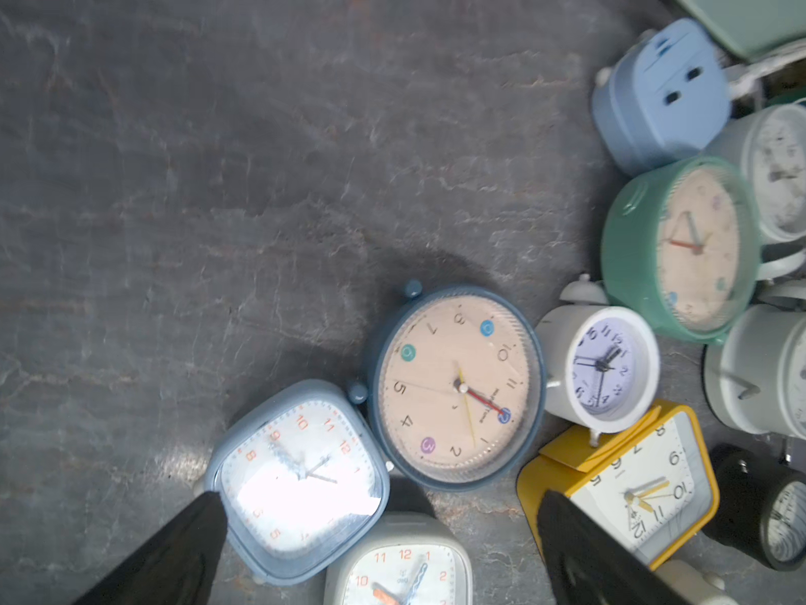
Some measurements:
- lateral and vertical fingertip move to the blue alarm clock located at (659, 103): 20.7cm to the right, 10.2cm up.
